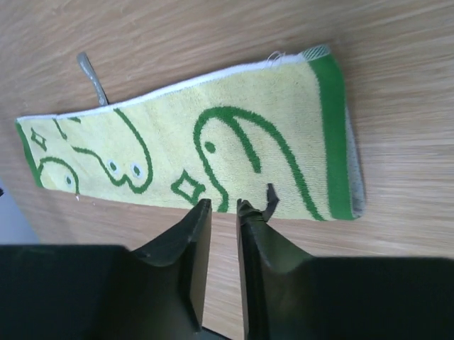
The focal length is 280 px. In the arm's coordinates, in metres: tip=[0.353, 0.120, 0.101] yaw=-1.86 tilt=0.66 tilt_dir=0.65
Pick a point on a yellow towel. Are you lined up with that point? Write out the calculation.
Yellow towel: pixel (218, 134)
Where the gripper would land, going straight down: (281, 150)
Gap right in the picture ≈ -0.057 m
Gap up in the picture ≈ 0.000 m
Picture right, in the arm's axes = (cos(yaw), sin(yaw)) = (cos(-1.86), sin(-1.86)) = (-0.285, -0.958)
Picture up, in the arm's axes = (-sin(yaw), cos(yaw)) = (0.958, -0.285)
Move = gap right × picture right + gap up × picture up = -0.057 × (-0.285, -0.958) + 0.000 × (0.958, -0.285) = (0.016, 0.055) m
New position = tip + move = (0.353, 0.120) + (0.016, 0.055) = (0.369, 0.175) m
Distance to move = √(0.016² + 0.055²) = 0.057 m
Lined up (within 0.02 m)? 0.057 ≥ 0.02, so no
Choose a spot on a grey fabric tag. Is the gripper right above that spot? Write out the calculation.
Grey fabric tag: pixel (82, 59)
Where the gripper would land, going straight down: (281, 150)
Gap right in the picture ≈ -0.228 m
Gap up in the picture ≈ 0.048 m
Picture right, in the arm's axes = (cos(yaw), sin(yaw)) = (cos(-1.86), sin(-1.86)) = (-0.285, -0.958)
Picture up, in the arm's axes = (-sin(yaw), cos(yaw)) = (0.958, -0.285)
Move = gap right × picture right + gap up × picture up = -0.228 × (-0.285, -0.958) + 0.048 × (0.958, -0.285) = (0.111, 0.205) m
New position = tip + move = (0.353, 0.120) + (0.111, 0.205) = (0.464, 0.325) m
Distance to move = √(0.111² + 0.205²) = 0.233 m
Lined up (within 0.02 m)? 0.233 ≥ 0.02, so no
